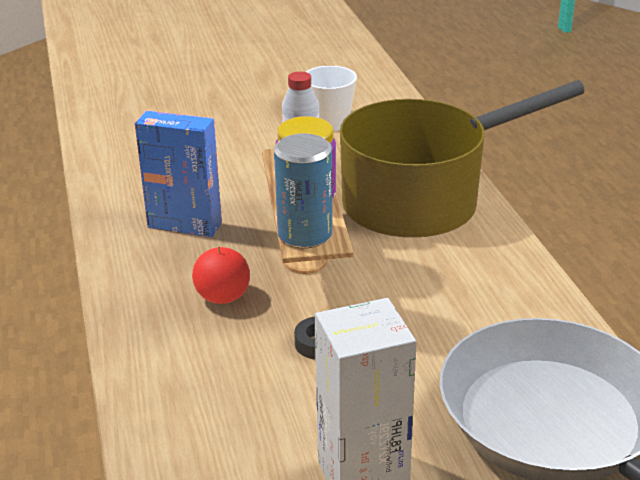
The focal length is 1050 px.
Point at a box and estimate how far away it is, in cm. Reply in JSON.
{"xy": [179, 172], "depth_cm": 140.5}
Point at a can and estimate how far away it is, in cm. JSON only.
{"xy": [303, 190], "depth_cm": 119.3}
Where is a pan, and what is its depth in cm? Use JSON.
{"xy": [547, 399], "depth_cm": 115.9}
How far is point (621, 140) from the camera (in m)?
3.528
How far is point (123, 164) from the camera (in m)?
1.627
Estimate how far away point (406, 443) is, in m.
1.015
